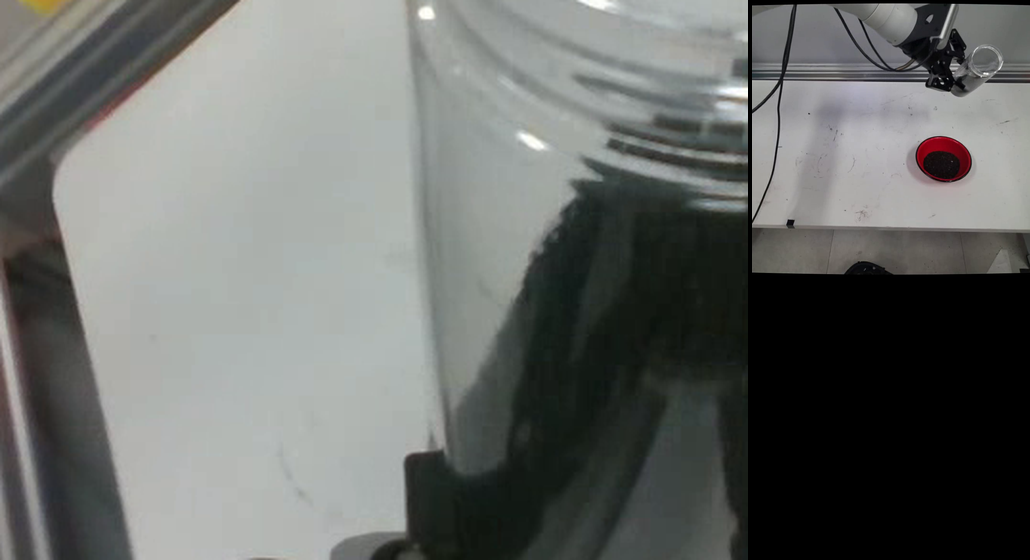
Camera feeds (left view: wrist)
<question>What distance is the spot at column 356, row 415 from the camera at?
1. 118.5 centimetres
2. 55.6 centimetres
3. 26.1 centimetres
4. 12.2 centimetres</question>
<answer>2</answer>
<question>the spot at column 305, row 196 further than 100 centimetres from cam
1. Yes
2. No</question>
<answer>2</answer>
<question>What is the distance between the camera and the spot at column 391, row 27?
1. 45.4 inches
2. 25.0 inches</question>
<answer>2</answer>
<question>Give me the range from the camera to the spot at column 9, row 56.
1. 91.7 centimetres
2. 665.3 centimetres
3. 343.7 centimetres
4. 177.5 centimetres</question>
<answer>1</answer>
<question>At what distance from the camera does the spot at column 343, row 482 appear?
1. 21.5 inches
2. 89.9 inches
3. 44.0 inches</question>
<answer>1</answer>
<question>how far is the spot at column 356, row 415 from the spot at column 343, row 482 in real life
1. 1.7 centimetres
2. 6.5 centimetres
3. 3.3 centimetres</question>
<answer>3</answer>
